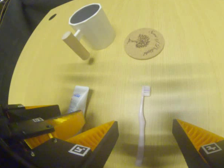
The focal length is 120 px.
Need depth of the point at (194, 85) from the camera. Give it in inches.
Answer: Approx. 6.9 in
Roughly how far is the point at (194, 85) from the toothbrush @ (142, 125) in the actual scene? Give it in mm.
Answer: Approx. 124 mm
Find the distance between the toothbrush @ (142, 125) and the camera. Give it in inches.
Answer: Approx. 7.5 in
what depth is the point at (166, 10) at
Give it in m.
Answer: Approx. 0.253 m
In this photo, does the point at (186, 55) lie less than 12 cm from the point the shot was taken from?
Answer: No
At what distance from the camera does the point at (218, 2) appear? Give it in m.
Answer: Approx. 0.183 m
